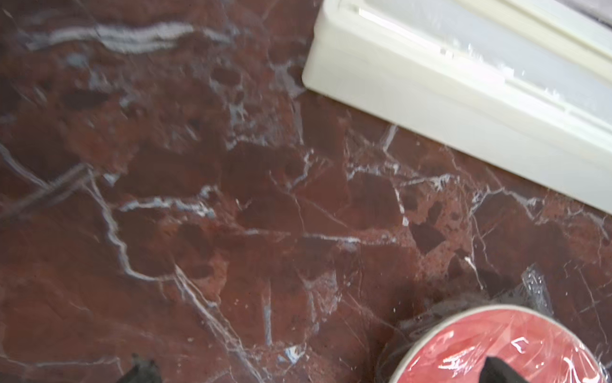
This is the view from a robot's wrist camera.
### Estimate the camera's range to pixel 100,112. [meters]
0.210

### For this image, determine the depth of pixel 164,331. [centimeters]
19.5

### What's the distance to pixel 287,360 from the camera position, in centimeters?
20.7

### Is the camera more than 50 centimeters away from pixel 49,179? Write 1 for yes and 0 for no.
0

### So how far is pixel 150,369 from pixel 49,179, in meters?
0.160

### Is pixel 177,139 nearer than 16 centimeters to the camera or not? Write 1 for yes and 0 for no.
0

